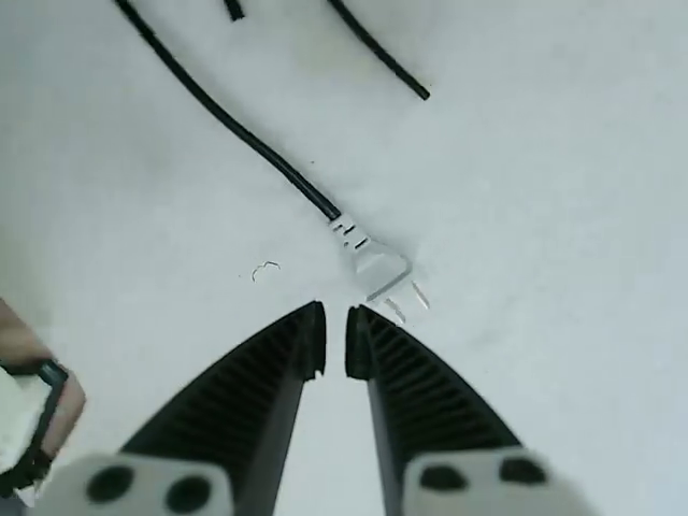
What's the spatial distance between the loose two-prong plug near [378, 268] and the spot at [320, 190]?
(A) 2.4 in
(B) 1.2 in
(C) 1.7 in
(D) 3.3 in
(C) 1.7 in
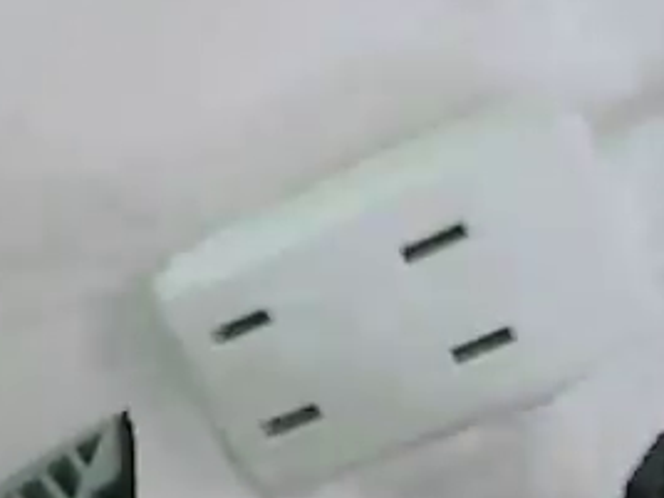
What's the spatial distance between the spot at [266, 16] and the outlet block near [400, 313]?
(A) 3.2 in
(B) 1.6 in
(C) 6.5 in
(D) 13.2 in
(B) 1.6 in
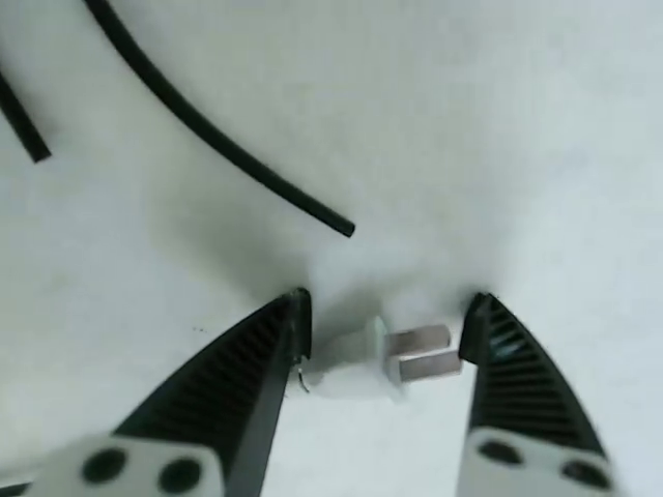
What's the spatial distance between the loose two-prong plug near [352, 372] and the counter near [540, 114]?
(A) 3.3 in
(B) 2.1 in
(A) 3.3 in
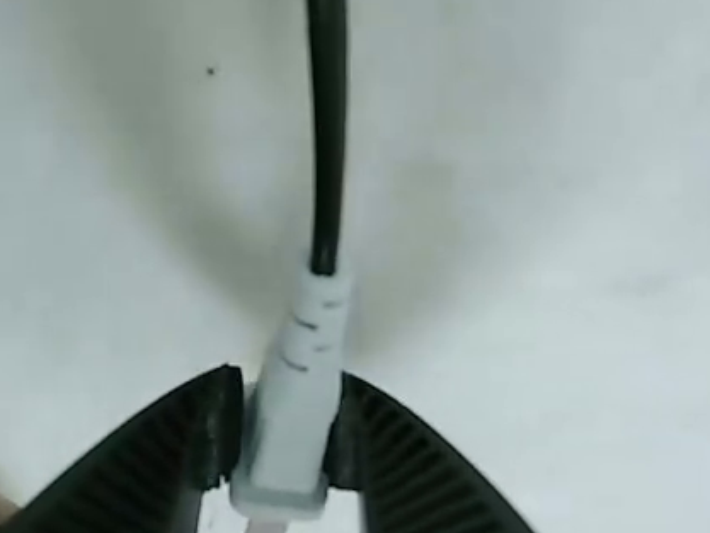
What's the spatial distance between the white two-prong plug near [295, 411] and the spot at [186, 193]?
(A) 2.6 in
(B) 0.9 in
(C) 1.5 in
(C) 1.5 in
